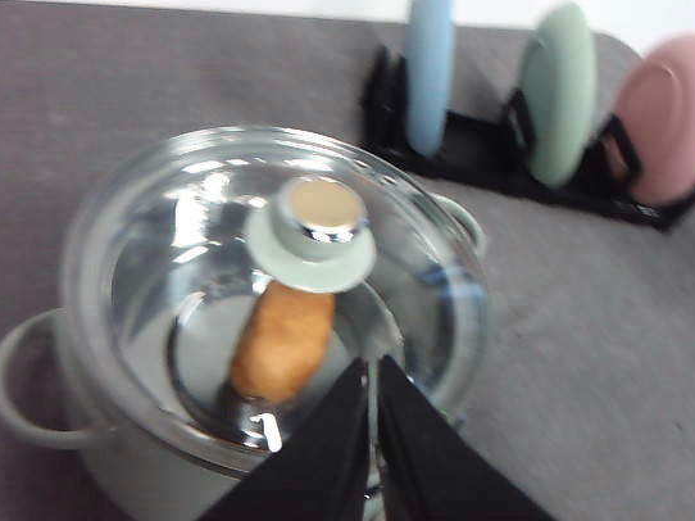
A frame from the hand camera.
Compared with the jaws, the orange-brown potato is off to the left.
Distance from the fingertips to the lid at column 219, row 213: 312 mm.
The approach-axis offset between the TCP and the orange-brown potato is 199 mm.
